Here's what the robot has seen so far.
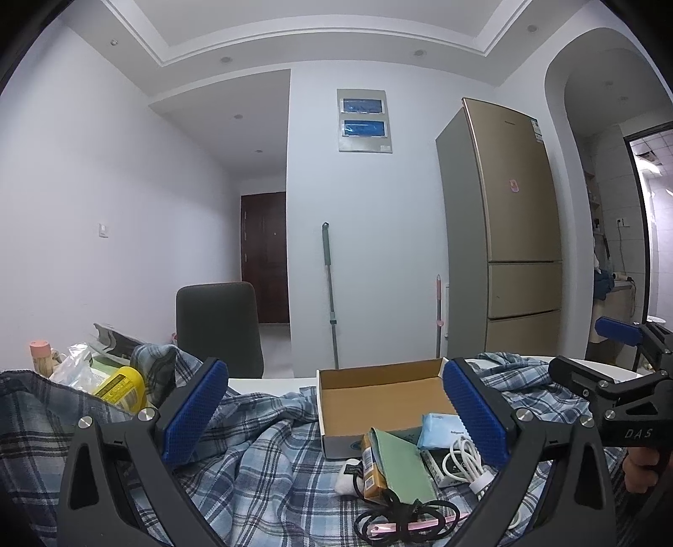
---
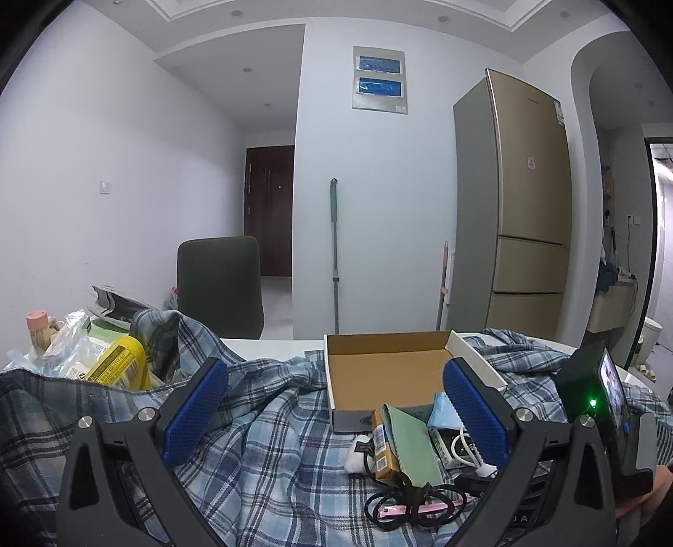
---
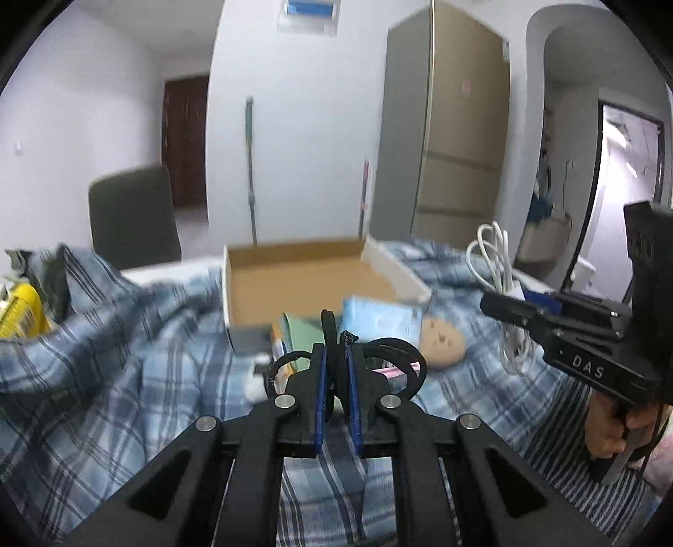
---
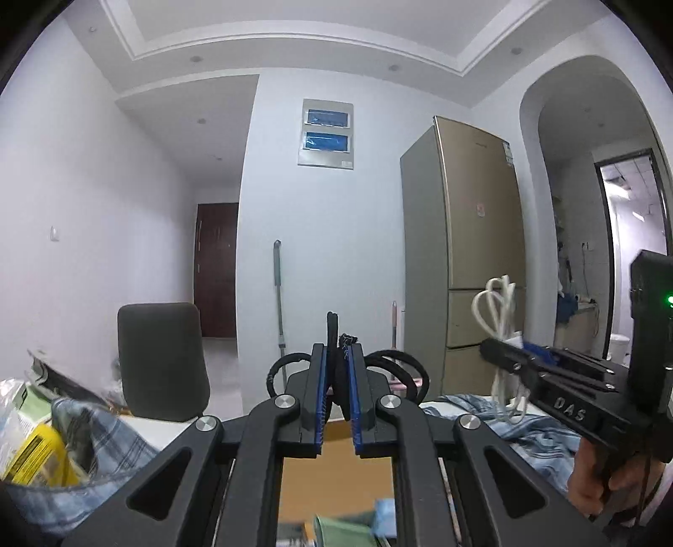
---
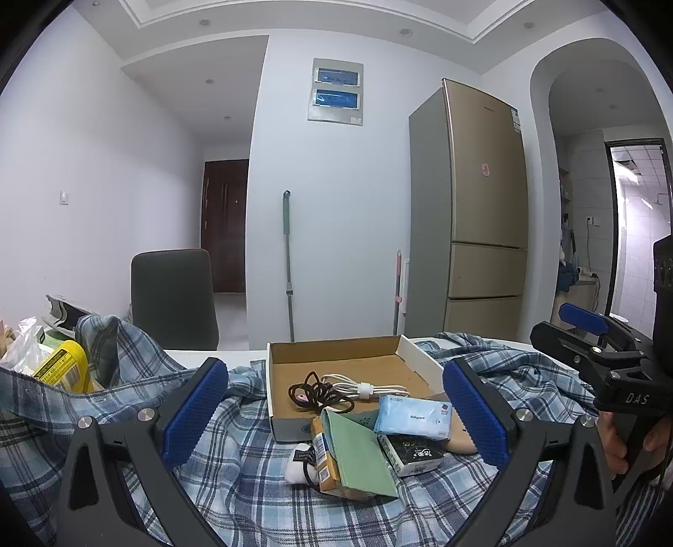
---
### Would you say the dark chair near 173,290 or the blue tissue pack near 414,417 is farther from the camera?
the dark chair

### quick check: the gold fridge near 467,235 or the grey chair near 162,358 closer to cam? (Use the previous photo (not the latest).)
the grey chair

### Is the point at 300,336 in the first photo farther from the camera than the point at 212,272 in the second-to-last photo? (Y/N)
N

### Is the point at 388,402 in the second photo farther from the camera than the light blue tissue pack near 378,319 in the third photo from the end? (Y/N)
Y

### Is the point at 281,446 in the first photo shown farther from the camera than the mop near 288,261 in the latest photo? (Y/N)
N

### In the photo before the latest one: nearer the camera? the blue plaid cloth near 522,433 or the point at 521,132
the blue plaid cloth near 522,433

